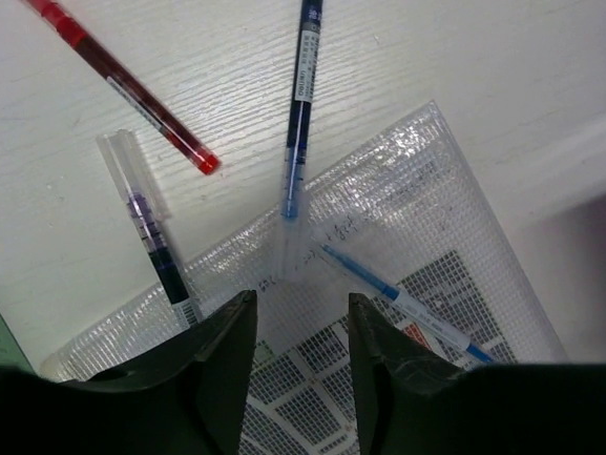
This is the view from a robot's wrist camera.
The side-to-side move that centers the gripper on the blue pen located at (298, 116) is 0.3 cm to the left.
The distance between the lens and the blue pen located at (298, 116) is 18.8 cm.
